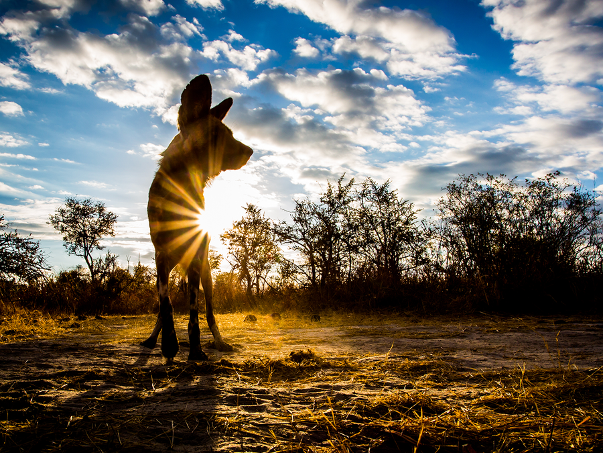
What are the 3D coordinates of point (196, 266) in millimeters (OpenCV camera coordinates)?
(-998, 378, 3291)

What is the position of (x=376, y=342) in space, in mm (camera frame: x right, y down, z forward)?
(819, 1258, 3692)

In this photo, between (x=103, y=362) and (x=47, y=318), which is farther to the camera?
(x=47, y=318)

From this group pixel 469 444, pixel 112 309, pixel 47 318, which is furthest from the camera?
pixel 112 309

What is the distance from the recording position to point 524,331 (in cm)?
420

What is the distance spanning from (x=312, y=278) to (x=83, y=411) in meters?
10.4

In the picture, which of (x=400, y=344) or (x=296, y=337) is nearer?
(x=400, y=344)

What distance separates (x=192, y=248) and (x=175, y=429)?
2107mm

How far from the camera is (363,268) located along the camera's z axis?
1032 centimetres

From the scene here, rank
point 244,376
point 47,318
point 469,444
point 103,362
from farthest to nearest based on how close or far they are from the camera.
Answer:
point 47,318 → point 103,362 → point 244,376 → point 469,444

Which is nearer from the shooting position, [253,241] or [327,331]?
[327,331]

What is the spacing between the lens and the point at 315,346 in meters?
3.56

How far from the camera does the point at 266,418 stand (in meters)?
1.46

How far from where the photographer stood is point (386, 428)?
4.31 feet

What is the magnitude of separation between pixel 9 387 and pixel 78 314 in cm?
898

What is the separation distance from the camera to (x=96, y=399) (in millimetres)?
1720

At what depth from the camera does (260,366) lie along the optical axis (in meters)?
2.47

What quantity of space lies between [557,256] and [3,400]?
893 centimetres

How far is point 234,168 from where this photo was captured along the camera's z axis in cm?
367

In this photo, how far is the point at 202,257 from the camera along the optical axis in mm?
3342

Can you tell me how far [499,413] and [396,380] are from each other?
2.30ft

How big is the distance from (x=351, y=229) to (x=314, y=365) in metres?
10.9

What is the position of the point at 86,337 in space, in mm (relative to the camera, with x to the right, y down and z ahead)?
(-2712, 1395, 4383)
